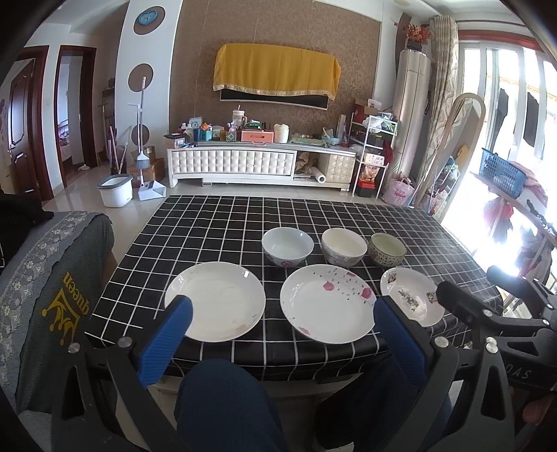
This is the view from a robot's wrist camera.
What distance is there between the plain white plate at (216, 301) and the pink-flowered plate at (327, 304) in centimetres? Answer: Approx. 20.9 cm.
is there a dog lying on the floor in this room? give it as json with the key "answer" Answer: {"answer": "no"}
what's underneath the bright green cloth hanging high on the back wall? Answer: the cloth is yellow, over a dark screen
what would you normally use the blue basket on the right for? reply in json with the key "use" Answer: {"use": "holding or carrying things like laundry"}
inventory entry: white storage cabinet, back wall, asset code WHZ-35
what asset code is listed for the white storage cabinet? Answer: the asset code listed for it is WHZ-35.
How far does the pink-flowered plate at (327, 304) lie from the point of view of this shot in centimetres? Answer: Approx. 38.7 cm.
